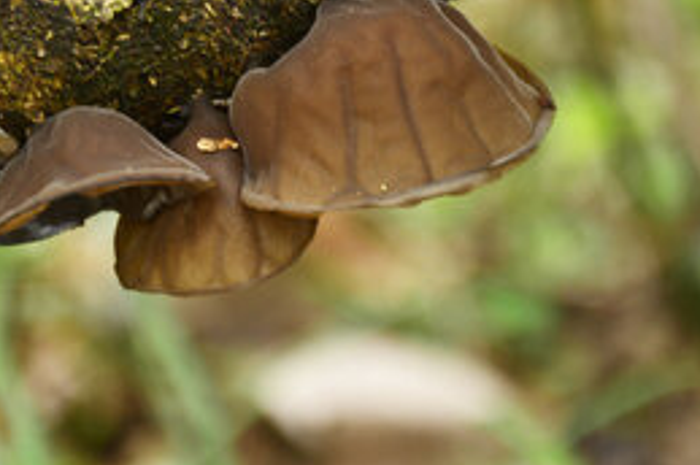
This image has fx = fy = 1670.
the point at x=352, y=163 depth ... 274 mm
distance the brown mushroom cap located at x=385, y=109 to the cluster of fungus on bark located at x=260, y=150 ... 22 mm
measured depth of the cluster of fungus on bark located at x=260, y=150 ... 282 mm
the brown mushroom cap located at x=385, y=109 camera range ... 278 mm
